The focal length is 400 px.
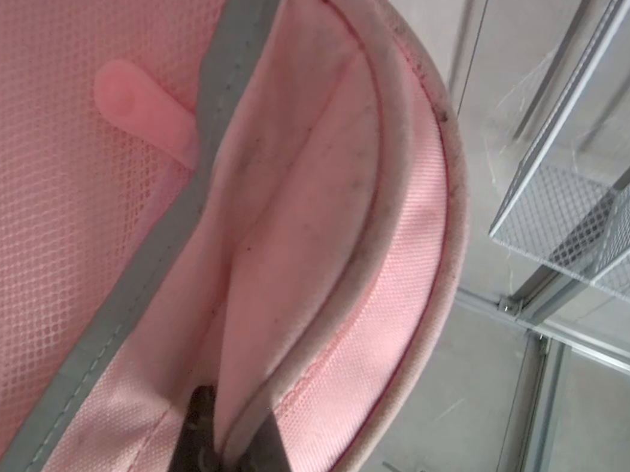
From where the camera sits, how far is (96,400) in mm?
96

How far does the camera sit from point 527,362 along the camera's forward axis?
838 mm

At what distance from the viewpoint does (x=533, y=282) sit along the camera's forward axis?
757 millimetres

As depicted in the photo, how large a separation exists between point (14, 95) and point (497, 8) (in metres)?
0.401

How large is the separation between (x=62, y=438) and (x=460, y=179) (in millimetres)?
113

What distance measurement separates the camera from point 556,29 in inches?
14.65

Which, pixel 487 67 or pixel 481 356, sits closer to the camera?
pixel 487 67

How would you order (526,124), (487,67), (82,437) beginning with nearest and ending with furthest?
1. (82,437)
2. (487,67)
3. (526,124)

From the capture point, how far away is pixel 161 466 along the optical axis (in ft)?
0.324

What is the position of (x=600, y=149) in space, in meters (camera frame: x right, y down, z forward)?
(0.274, -0.085, 0.462)

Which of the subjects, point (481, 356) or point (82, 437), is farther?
point (481, 356)

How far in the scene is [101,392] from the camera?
0.096 metres

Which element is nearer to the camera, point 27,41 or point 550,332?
point 27,41

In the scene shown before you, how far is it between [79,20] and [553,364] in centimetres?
89.4

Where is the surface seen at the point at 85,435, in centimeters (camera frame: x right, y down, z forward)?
(-5.8, 4.7, 9.7)

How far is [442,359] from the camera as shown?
2.801 feet

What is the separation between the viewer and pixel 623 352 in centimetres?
81.3

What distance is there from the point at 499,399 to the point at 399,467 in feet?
0.680

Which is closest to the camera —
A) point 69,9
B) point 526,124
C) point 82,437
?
point 69,9

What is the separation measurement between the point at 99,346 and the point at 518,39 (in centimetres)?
42.2

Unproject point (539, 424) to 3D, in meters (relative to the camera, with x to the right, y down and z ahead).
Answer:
(0.345, 0.276, 0.783)

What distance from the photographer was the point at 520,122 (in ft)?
1.552

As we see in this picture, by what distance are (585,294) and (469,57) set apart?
45.1 centimetres
